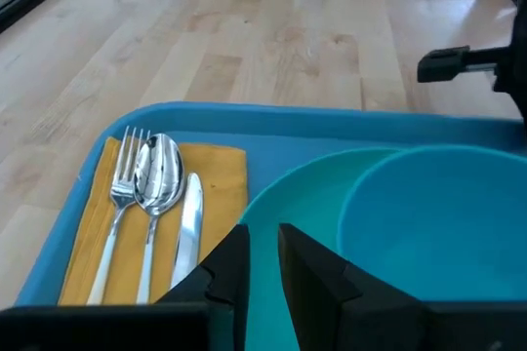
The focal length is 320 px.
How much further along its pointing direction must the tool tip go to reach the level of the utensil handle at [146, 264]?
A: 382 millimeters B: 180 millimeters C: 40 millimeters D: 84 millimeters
D
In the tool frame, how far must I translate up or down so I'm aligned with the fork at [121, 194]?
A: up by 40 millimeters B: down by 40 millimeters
B
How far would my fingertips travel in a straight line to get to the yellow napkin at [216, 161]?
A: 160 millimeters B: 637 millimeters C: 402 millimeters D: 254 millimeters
A
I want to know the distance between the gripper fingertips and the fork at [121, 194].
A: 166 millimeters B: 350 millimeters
A
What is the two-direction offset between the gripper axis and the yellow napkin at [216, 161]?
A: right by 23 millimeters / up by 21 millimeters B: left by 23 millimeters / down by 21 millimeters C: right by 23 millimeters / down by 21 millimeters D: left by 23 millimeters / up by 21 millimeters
B
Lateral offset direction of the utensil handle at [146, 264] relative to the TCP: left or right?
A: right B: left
B
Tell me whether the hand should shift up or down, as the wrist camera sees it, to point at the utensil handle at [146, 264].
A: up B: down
B
